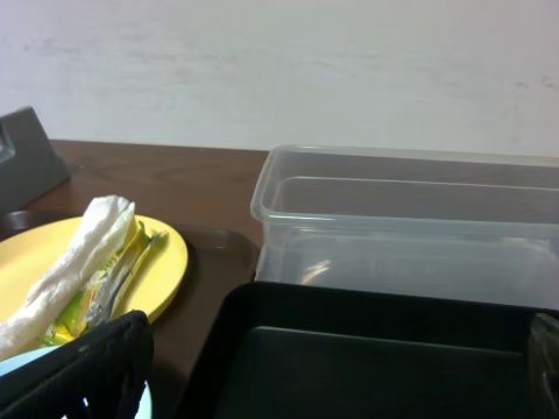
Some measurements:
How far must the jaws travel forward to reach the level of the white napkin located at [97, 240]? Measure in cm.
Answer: about 22.0 cm
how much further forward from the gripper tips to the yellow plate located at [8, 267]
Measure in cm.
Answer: about 21.0 cm
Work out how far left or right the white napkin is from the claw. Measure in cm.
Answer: left: 21.2 cm
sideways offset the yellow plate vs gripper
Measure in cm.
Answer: left: 29.4 cm
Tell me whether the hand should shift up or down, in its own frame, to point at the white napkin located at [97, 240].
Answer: down
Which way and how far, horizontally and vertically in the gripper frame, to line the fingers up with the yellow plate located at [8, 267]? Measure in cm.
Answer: left: 29.4 cm, down: 11.7 cm
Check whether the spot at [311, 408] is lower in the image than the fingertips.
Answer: yes
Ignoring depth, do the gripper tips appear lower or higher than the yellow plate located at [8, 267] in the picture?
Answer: lower
